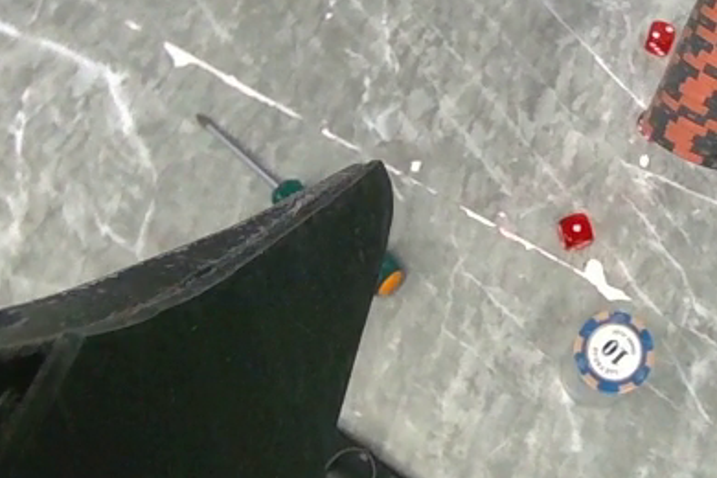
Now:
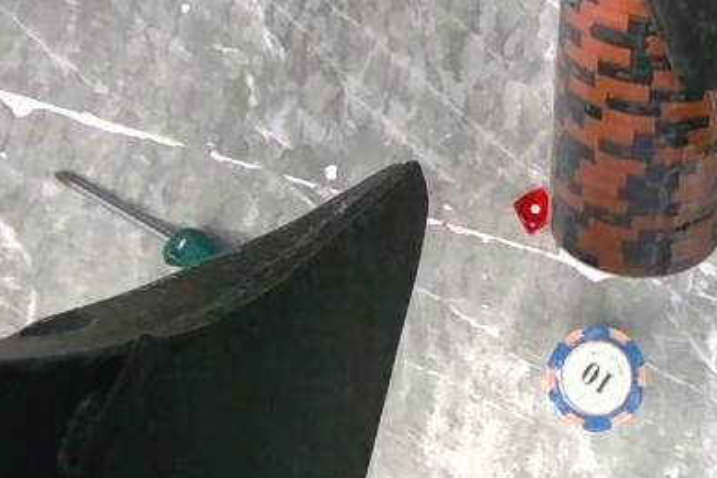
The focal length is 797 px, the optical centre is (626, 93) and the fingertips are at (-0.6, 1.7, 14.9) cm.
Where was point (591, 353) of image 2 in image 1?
[612, 332]
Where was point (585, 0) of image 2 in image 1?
out of view
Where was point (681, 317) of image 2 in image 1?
[673, 344]
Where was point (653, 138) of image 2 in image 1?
out of view
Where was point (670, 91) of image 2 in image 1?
out of view
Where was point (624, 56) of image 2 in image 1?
out of view
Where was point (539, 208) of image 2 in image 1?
[580, 226]
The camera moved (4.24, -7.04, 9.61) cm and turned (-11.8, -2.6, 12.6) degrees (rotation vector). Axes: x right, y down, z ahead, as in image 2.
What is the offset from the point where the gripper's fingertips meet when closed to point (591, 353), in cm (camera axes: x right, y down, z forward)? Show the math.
Same point in image 1: (612, 332)
Lens distortion: small
Corrected for the turn = (612, 332) rotated by (11.8, 2.6, -12.6) degrees = (681, 156)
Disparity in y = 156 − 353 = -197 px
Pixels from centre = 156 − 93 = 63 px
Depth = (focal length × move down − pixels from centre × move ahead) / disparity = (797 × (-7.04) − 63 × 9.61) / (-197) = (-5610.88 − 605.43) / (-197) = -6216.31 / (-197) = 31.6 cm
Right of the camera = (x − centre x) × depth / focal length = (591 − 626) × 31.6 / 797 = -1.4 cm
Down from the camera = (y − centre y) × depth / focal length = (353 − 93) × 31.6 / 797 = 10.3 cm
Offset = (right, down, depth) − fingertips = (-1.4, 10.3, 31.6) − (-0.6, 1.7, 14.9) = (-0.8, 8.6, 16.7) cm
If I closed now, would that point be between the fingertips? no
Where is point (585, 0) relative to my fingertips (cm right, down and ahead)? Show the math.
Same point in image 1: out of view, so can't triangulate
Depth by eye ≈ 13.9 cm
Right of the camera = (x − centre x) × depth / focal length = (585 − 626) × 13.9 / 797 = -0.7 cm
Down from the camera = (y − centre y) × depth / focal length = (0 − 93) × 13.9 / 797 = -1.6 cm
Offset = (right, down, depth) − fingertips = (-0.7, -1.6, 13.9) − (-0.6, 1.7, 14.9) = (-0.1, -3.3, -1.0) cm
If I closed now, would that point be between the fingertips? no
